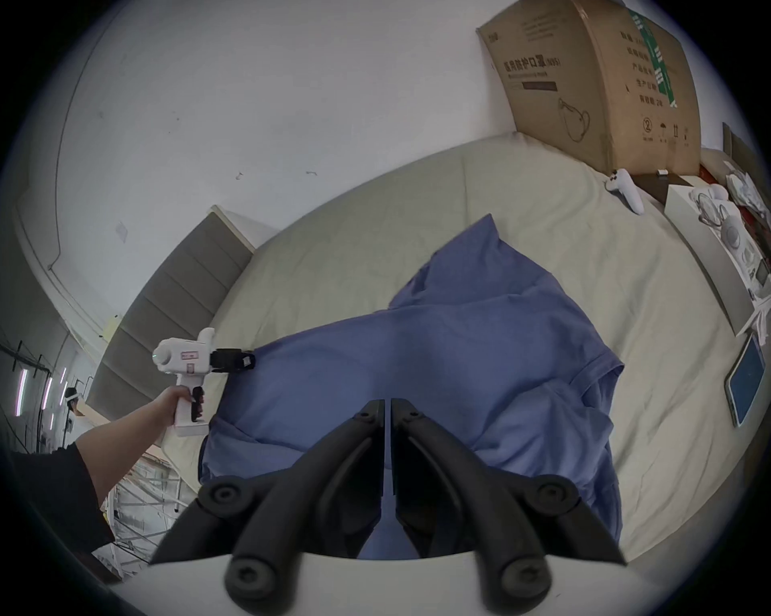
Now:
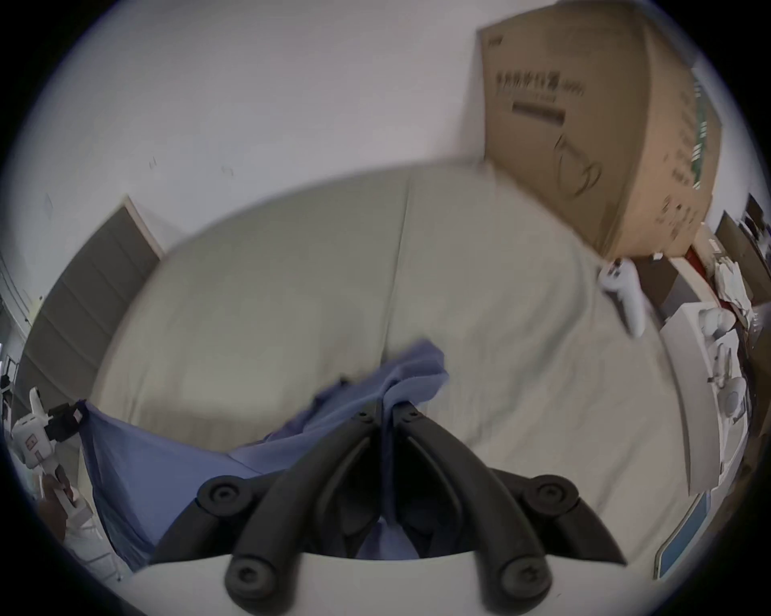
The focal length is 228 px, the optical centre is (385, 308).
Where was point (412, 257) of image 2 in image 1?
[476, 194]
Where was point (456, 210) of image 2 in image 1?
[500, 167]
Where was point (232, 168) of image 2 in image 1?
[316, 169]
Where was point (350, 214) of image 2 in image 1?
[426, 182]
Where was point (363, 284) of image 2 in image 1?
[449, 211]
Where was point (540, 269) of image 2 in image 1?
[560, 187]
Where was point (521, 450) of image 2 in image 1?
[564, 264]
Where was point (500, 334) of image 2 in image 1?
[537, 217]
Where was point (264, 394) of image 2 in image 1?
[398, 271]
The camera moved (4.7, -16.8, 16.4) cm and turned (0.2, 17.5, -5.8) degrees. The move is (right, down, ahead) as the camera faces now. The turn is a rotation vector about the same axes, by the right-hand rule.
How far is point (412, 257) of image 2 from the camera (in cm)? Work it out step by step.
In image 1: (476, 194)
Lens distortion: too large to triangulate
Depth by eye: about 33.5 cm
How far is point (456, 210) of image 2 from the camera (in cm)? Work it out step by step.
In image 1: (500, 167)
Lens distortion: too large to triangulate
Depth by eye: about 41.1 cm
